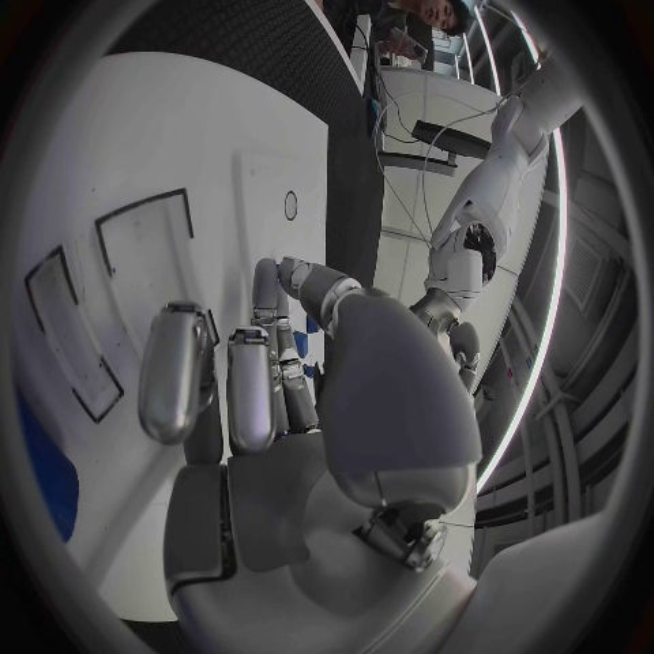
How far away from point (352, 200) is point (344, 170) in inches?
3.46

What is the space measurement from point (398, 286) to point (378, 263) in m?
0.198

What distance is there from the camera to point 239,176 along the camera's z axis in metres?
0.098

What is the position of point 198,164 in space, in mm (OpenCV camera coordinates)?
(-67, -71, 71)

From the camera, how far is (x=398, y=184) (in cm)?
106.1

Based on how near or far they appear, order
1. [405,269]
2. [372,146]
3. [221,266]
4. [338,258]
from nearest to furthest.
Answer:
[221,266], [338,258], [372,146], [405,269]

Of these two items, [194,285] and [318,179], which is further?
[318,179]

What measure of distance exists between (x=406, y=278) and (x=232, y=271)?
4.204ft

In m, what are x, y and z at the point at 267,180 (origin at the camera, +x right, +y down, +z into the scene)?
(-0.042, -0.092, 0.123)

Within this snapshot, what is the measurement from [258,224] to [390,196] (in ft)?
4.138

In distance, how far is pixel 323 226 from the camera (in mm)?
242

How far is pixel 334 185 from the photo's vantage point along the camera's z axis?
0.842 ft

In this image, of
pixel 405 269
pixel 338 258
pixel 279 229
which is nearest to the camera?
pixel 279 229

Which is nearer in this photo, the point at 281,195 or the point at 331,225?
the point at 281,195

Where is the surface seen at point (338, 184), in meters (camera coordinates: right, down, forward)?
(0.028, -0.191, 0.272)

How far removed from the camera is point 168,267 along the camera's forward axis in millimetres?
70

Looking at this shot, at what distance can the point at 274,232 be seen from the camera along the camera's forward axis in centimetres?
14.5

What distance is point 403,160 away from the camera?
61.0 cm

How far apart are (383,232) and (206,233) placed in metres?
1.278

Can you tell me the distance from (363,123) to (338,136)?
208mm

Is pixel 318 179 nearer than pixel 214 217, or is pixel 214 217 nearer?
pixel 214 217

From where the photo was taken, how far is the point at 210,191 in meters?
0.083

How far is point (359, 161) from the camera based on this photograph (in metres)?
0.365
